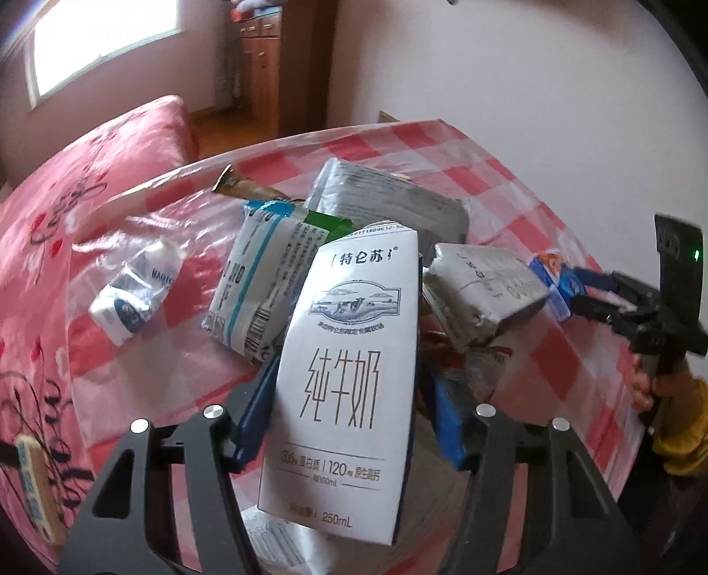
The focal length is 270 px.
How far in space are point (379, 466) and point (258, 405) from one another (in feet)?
0.14

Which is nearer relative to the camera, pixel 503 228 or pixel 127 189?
pixel 503 228

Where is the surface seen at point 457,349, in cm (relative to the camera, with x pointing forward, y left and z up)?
(13.0, -5.5, -3.1)

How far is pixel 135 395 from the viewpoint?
13.1 cm

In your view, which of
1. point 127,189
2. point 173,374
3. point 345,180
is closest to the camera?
point 173,374

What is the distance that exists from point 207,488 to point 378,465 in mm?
49

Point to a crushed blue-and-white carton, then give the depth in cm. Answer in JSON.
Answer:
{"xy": [256, 282], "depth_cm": 14.6}

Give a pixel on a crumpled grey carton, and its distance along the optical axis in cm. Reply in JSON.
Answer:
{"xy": [479, 288], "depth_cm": 12.6}

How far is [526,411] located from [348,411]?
165 mm

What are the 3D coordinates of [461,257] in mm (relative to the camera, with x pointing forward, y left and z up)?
(140, -61, 17)

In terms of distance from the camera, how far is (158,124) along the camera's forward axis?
1.969 feet

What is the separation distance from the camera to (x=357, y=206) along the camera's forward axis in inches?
7.78

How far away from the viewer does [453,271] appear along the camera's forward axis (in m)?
0.13

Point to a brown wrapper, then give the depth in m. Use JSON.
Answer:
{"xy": [243, 185], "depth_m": 0.223}

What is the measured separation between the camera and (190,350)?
0.16m

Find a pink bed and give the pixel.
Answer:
(66,199)

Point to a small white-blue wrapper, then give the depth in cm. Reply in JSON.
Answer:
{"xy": [137, 292], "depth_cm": 15.5}

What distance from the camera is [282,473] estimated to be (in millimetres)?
75

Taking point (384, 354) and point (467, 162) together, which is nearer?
point (384, 354)

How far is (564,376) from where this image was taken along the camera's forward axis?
7.04 inches

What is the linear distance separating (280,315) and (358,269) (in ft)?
0.18

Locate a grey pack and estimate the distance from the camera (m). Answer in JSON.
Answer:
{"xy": [389, 203], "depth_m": 0.201}

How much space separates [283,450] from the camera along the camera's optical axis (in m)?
0.08
